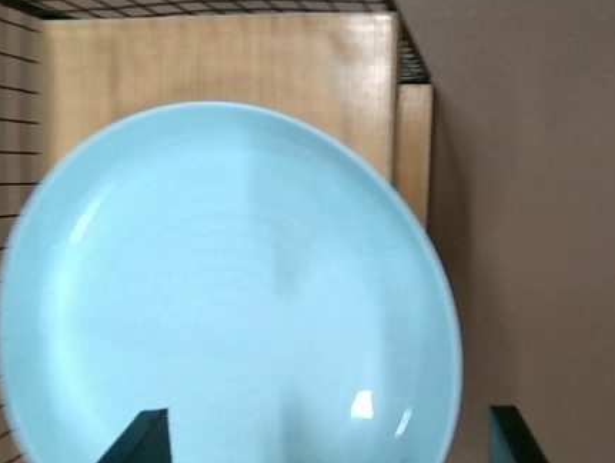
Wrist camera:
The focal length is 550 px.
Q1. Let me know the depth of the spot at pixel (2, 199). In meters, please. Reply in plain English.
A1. Depth: 0.459m.

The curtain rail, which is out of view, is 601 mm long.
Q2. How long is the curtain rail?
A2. The curtain rail is 601 mm long.

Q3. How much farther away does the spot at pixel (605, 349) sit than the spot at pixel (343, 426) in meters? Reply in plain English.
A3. The gap is 0.140m.

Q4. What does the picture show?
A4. A round, light blue dish lies over wooden boards beside black wire mesh, with a plain brown surface to the right and dark gripper tips at the bottom edge.

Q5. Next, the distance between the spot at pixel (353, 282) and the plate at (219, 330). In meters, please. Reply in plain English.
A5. The distance is about 0.053m.

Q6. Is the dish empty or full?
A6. The dish is empty.

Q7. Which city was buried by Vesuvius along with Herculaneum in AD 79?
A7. Pompeii was buried along with Herculaneum.

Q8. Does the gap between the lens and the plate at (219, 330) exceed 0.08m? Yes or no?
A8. yes

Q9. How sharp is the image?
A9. Slightly soft and grainy

